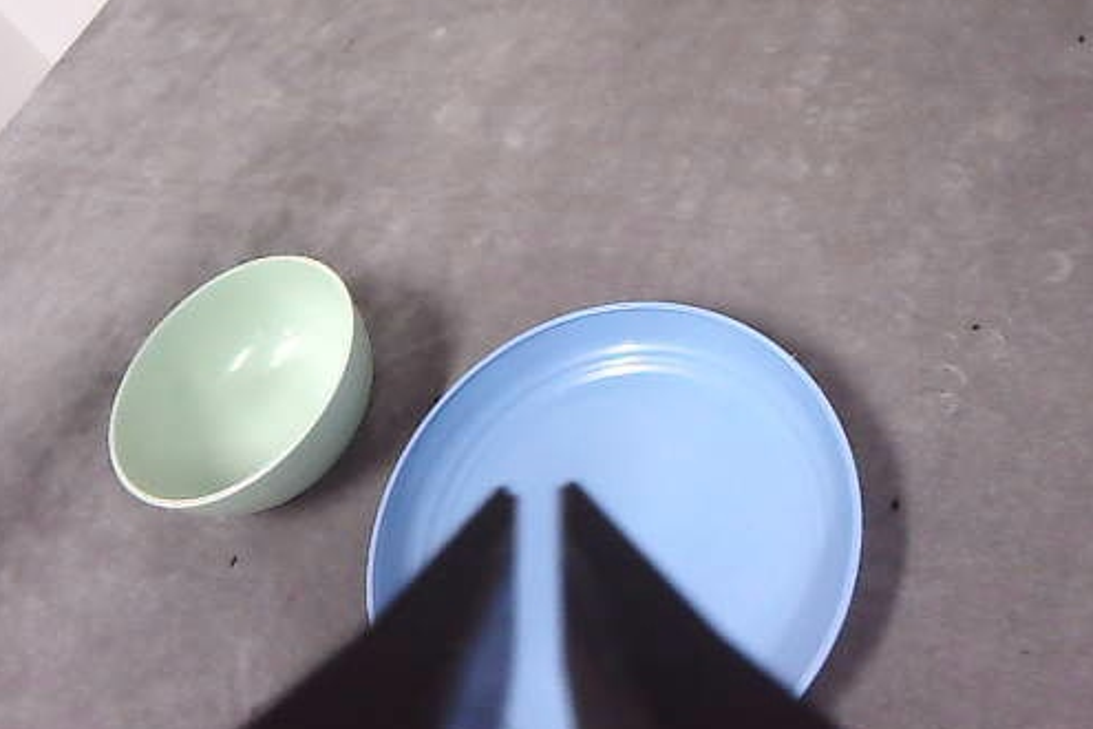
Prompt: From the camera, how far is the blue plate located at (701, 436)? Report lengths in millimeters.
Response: I'd estimate 408 mm.

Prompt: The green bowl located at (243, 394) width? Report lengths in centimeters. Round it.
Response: Best guess: 13 cm.

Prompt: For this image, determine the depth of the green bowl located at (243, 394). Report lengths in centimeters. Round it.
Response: Somewhere near 53 cm.

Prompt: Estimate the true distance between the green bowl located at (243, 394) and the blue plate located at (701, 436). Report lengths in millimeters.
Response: It's about 257 mm.

